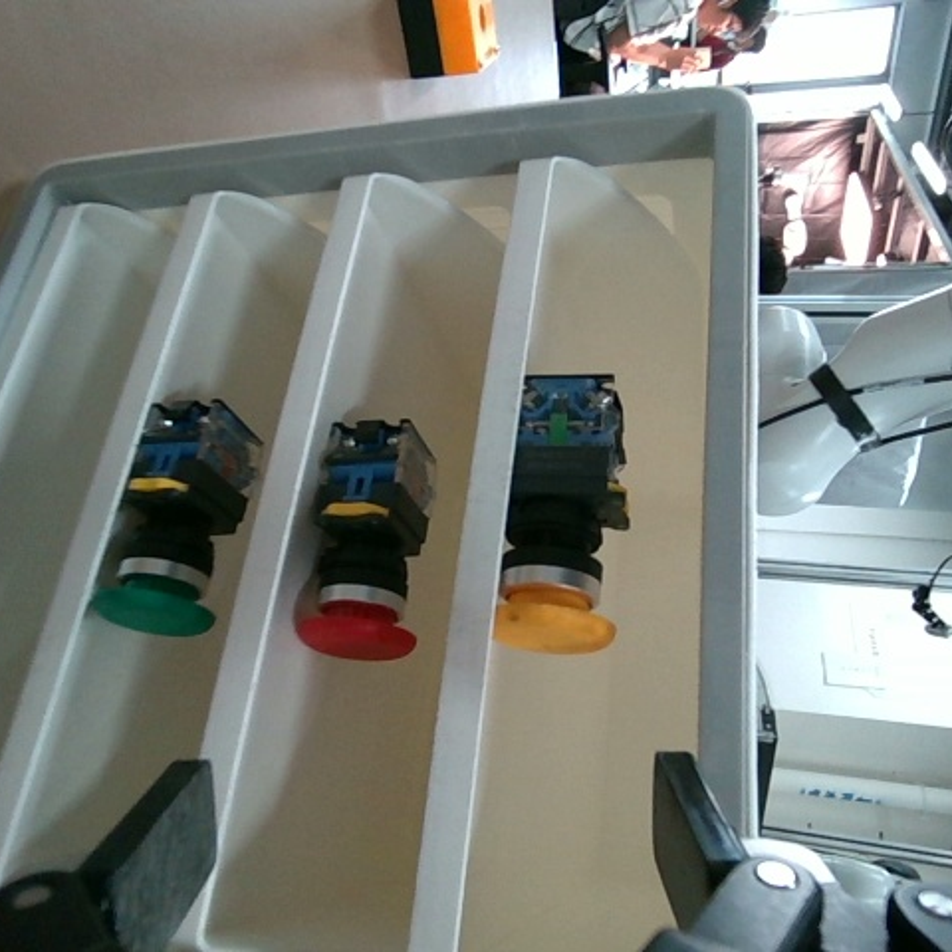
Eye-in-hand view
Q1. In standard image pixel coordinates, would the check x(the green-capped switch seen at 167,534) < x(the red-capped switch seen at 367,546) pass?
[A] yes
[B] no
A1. A

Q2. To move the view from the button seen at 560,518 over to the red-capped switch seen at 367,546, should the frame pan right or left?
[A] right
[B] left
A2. B

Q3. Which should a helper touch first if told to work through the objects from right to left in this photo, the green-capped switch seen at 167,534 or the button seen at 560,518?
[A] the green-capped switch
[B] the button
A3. B

